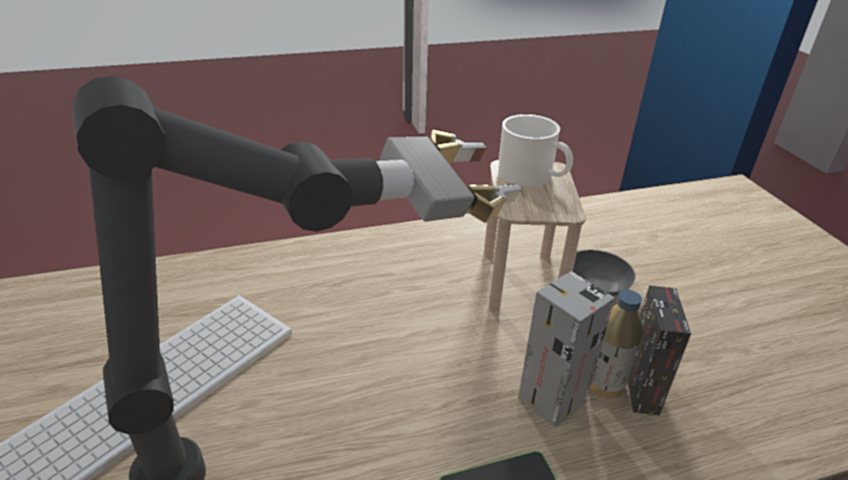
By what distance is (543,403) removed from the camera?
821mm

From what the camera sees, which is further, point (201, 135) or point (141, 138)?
point (201, 135)

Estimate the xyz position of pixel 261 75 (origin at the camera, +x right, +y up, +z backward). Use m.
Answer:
(-1.231, 1.246, -4.540)

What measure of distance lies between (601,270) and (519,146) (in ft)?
1.027

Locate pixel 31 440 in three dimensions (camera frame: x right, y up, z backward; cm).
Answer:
(-50.3, -25.7, -76.9)

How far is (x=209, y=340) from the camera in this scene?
3.011 ft

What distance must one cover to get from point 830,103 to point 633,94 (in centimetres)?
131.3

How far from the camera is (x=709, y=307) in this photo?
103.7cm

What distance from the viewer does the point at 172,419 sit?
0.684 metres

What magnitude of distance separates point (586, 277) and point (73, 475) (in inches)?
32.90

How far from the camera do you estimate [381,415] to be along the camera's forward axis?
83.2 centimetres

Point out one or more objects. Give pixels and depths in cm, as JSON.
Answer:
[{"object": "keyboard", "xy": [192, 376], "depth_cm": 85.9}]

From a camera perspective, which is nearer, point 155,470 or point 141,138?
point 141,138

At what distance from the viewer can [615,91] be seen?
445.5 cm

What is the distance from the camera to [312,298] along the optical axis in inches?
40.53

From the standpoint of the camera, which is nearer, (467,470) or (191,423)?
(467,470)

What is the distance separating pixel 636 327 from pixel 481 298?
30.4 cm

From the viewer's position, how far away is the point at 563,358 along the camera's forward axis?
755 mm
